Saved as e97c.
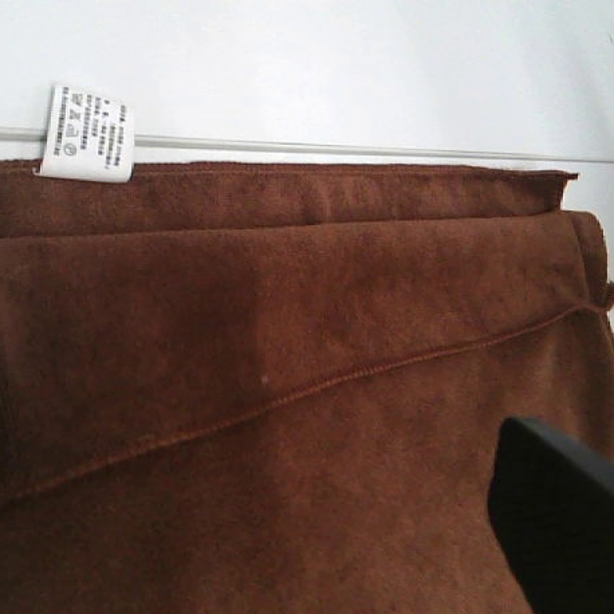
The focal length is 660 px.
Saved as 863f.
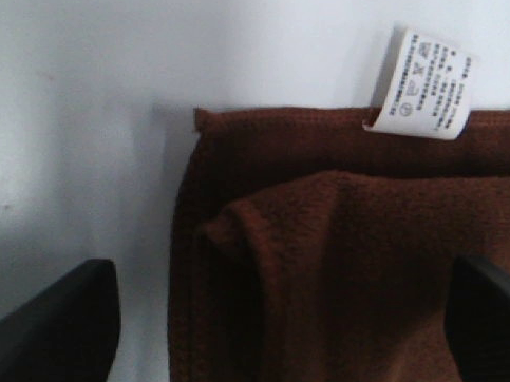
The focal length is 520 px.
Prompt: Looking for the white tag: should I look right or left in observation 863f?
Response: Right

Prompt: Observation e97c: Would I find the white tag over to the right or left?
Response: Left

